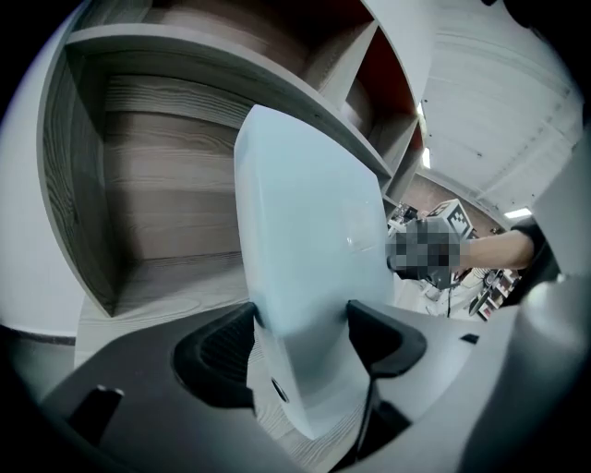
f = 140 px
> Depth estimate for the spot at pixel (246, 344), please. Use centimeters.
6.6 cm
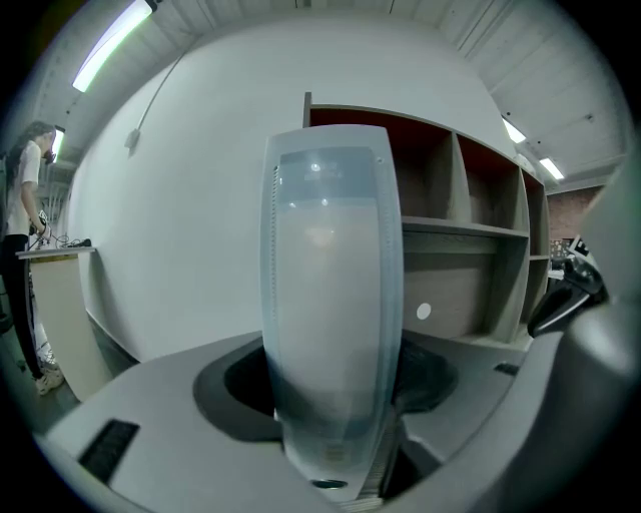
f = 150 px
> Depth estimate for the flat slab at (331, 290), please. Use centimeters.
6.8 cm
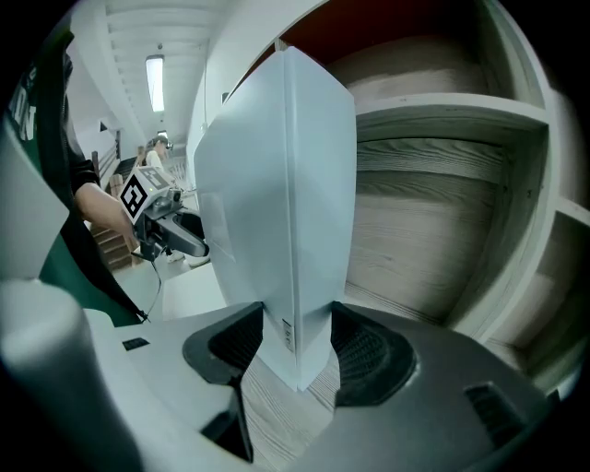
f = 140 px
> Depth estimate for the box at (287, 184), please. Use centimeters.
5.6 cm
